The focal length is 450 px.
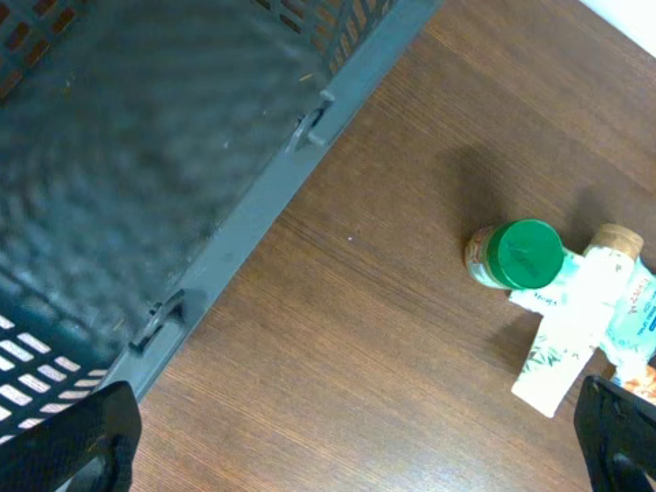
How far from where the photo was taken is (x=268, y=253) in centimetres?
45.7

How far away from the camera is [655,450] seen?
0.067 metres

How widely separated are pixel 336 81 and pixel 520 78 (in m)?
0.388

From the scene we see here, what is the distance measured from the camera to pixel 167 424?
0.440m

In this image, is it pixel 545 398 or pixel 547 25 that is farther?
pixel 547 25

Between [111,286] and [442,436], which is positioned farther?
[442,436]

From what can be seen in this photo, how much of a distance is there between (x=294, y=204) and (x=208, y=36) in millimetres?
181

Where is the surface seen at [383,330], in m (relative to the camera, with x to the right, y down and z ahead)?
(0.059, 0.088, 0.463)

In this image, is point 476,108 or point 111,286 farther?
point 476,108

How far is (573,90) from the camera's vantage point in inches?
19.58

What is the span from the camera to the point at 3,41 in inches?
14.67

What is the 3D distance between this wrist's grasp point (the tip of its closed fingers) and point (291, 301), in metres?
0.364

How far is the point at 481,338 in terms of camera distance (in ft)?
1.547

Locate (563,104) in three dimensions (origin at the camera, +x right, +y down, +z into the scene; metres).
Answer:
(0.275, -0.165, 0.495)

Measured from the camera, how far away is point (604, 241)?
44.9cm

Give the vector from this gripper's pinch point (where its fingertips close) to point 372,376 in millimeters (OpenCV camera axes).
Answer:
(41, 102, 365)

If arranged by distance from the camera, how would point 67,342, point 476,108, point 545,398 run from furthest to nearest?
point 476,108, point 545,398, point 67,342

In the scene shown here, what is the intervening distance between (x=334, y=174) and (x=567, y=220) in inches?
10.73

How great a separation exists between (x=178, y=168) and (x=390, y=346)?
0.274 metres

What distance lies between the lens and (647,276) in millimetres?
455

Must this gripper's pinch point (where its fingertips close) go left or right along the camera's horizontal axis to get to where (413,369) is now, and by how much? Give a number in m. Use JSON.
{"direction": "right", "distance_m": 0.085}

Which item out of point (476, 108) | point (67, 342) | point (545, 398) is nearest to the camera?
point (67, 342)

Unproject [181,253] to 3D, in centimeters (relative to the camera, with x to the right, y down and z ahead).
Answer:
(-13.5, 0.7, 42.3)

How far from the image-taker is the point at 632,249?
44.1 cm

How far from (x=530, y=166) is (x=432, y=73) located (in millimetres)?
153

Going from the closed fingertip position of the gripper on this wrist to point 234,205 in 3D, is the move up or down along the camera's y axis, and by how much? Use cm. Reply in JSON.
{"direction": "up", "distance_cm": 7.2}

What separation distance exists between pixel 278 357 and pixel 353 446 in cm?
12.1
